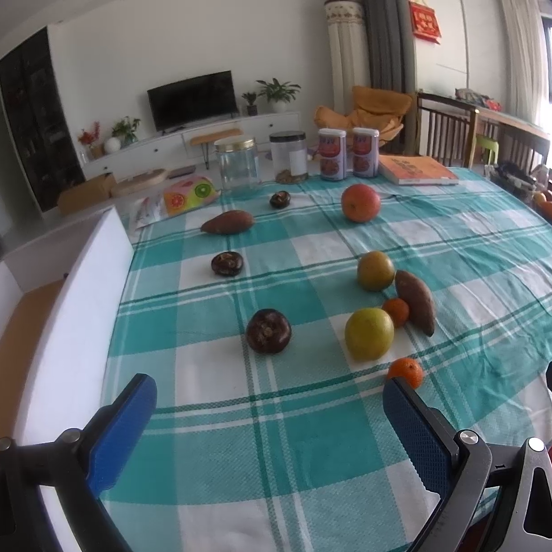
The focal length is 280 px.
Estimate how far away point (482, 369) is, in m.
0.226
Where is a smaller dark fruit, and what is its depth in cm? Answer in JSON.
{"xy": [280, 199], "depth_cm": 50.5}
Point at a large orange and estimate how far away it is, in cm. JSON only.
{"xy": [407, 368], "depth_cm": 22.4}
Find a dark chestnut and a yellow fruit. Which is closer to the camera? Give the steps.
Dark chestnut: at (267, 329), depth ≈ 27.9 cm
Yellow fruit: at (370, 327), depth ≈ 24.4 cm
Compare the depths: 24.4 < 27.9
Closer to the camera: yellow fruit
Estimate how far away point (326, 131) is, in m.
0.533
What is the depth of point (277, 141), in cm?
54.9
